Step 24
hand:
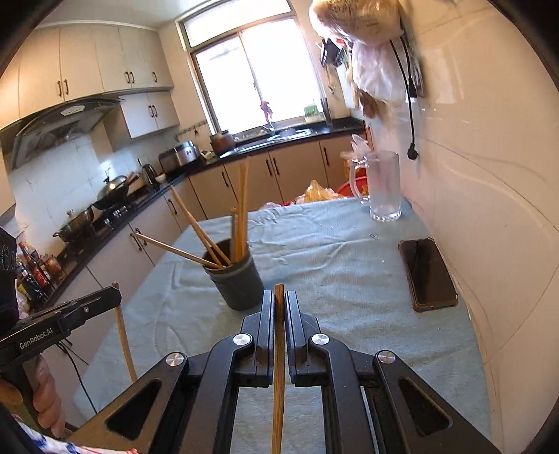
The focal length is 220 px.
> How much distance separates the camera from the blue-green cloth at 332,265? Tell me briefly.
The blue-green cloth at 332,265 sits about 388 millimeters away.
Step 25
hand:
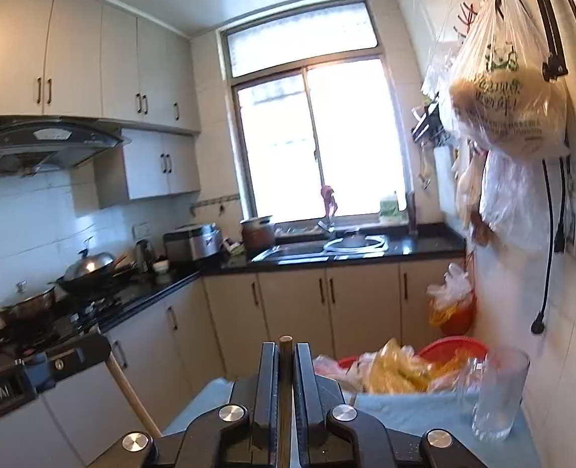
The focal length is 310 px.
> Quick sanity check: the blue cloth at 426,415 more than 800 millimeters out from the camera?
No.
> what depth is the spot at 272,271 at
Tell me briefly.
Looks like 1600 millimeters.
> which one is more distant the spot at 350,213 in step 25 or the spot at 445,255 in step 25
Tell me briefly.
The spot at 350,213 in step 25.
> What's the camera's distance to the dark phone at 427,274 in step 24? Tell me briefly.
The dark phone at 427,274 in step 24 sits about 286 millimeters away.
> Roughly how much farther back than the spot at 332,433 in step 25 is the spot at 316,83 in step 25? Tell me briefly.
Around 1942 millimeters, I think.
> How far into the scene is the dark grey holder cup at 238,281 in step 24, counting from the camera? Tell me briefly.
Roughly 318 millimeters from the viewpoint.
